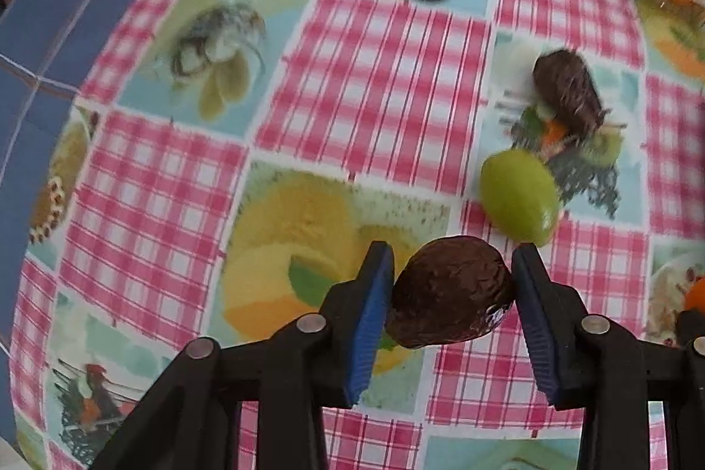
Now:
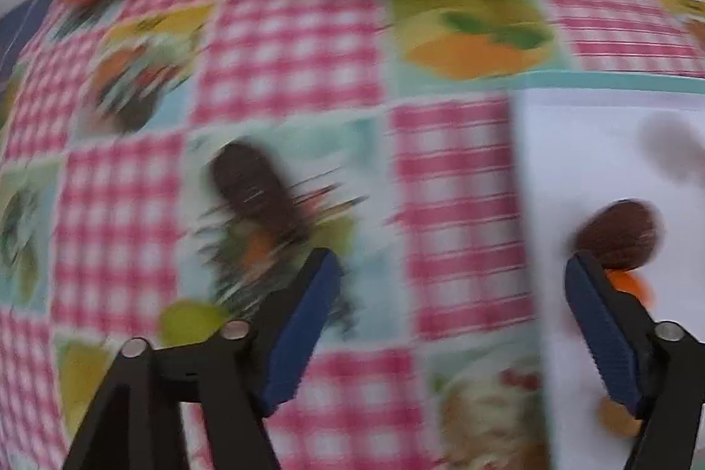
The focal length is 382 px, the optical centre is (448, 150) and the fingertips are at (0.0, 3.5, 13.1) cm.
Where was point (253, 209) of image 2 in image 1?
[578, 105]
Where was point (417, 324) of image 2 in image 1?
[651, 220]
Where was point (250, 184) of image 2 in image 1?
[581, 86]
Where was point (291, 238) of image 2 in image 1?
[582, 135]
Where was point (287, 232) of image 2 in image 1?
[584, 130]
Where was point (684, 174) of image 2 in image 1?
out of view
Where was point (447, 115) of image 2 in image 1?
[676, 94]
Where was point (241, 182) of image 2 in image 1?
[575, 81]
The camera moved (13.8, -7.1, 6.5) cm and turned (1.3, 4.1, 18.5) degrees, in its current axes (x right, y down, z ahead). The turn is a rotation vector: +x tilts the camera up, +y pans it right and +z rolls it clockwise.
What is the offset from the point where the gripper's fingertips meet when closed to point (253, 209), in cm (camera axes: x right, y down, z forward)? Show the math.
Match in image 1: (578, 105)
Lens distortion: too large to triangulate
Depth by eye ≈ 15.5 cm
Right of the camera ≈ -8.8 cm
Down from the camera ≈ 2.6 cm
Offset = (right, down, depth) − fingertips = (-8.8, 2.6, 15.5) − (0.0, 3.5, 13.1) = (-8.8, -0.9, 2.4) cm
Between the fingers? no
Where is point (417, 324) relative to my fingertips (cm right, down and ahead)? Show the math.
Match in image 1: (651, 220)
Lens distortion: too large to triangulate
Depth by eye ≈ 16.2 cm
Right of the camera ≈ -1.4 cm
Down from the camera ≈ 7.9 cm
Offset = (right, down, depth) − fingertips = (-1.4, 7.9, 16.2) − (0.0, 3.5, 13.1) = (-1.4, 4.4, 3.1) cm
Between the fingers? no
